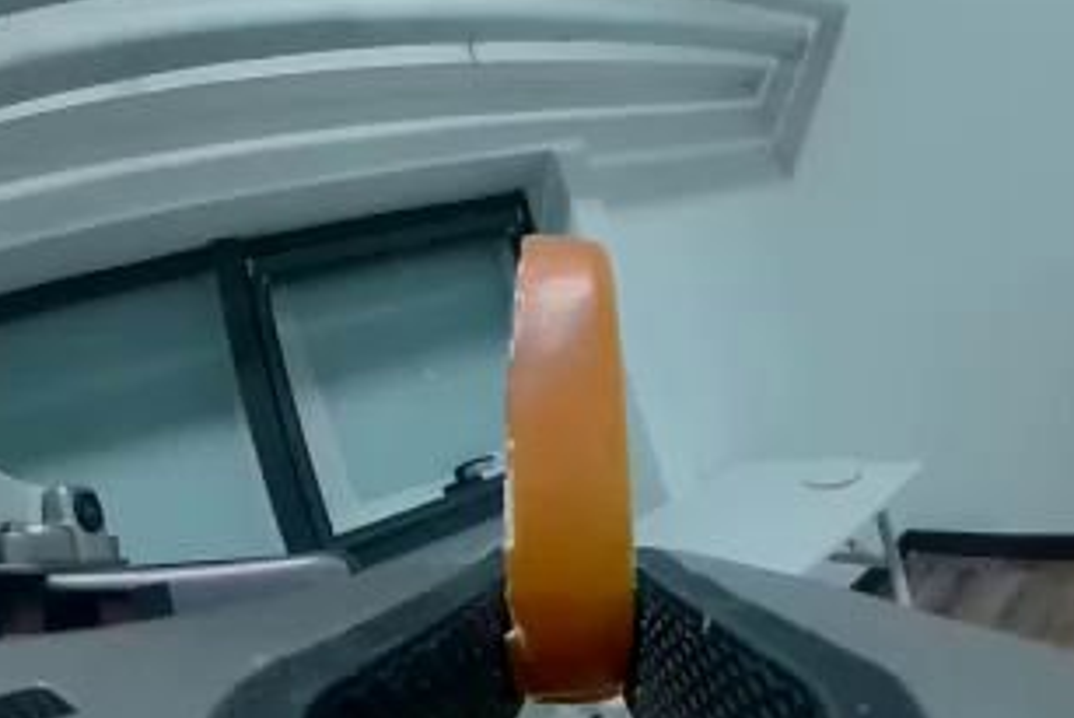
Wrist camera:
- Quick check: width of the bread near 564,450 (cm)?
- Close to 2.3 centimetres.
- What's the depth of the bread near 564,450 in this frame (cm)?
- Looks like 9.6 centimetres.
